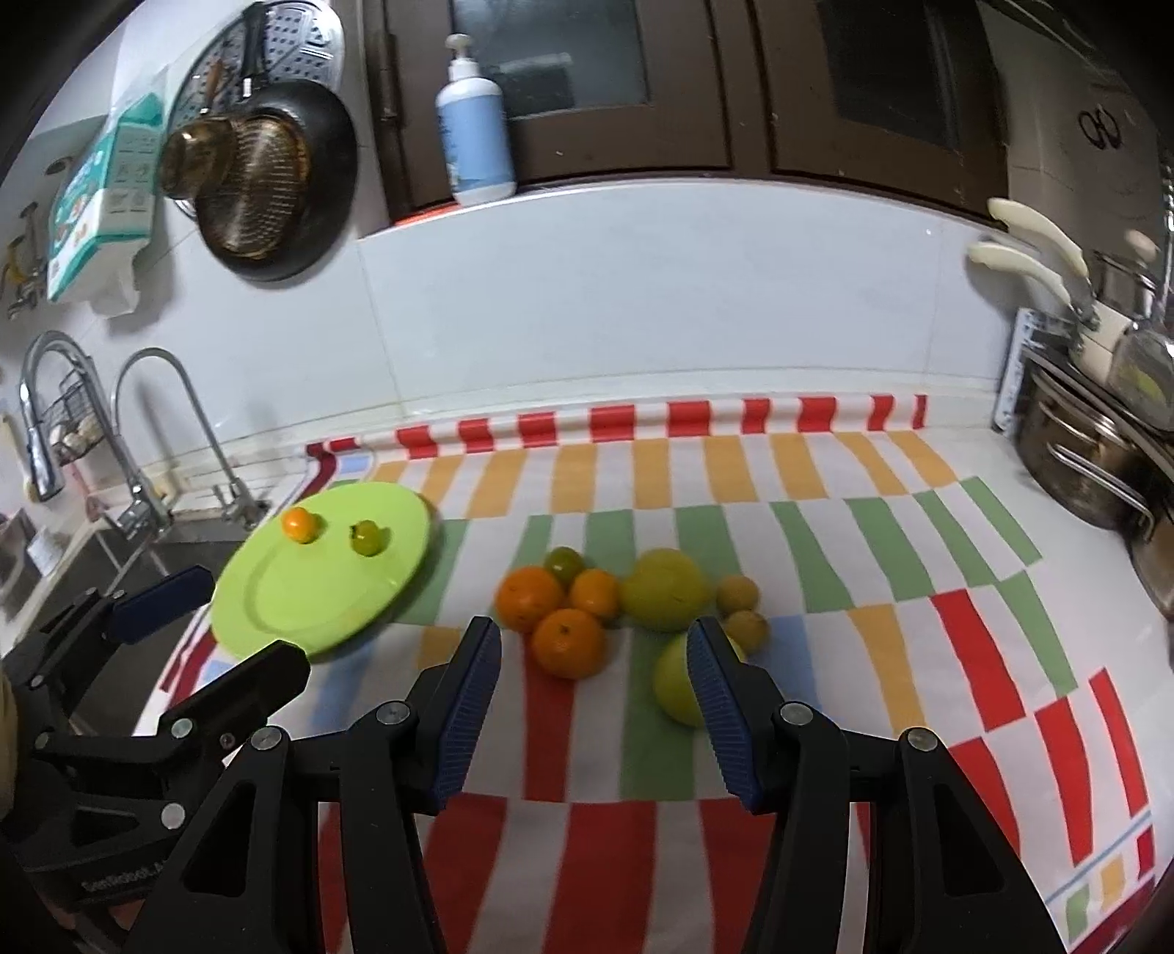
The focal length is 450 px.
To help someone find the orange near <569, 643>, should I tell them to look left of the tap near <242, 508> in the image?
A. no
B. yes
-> A. no
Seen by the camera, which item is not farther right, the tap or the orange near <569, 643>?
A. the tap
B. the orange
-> A. the tap
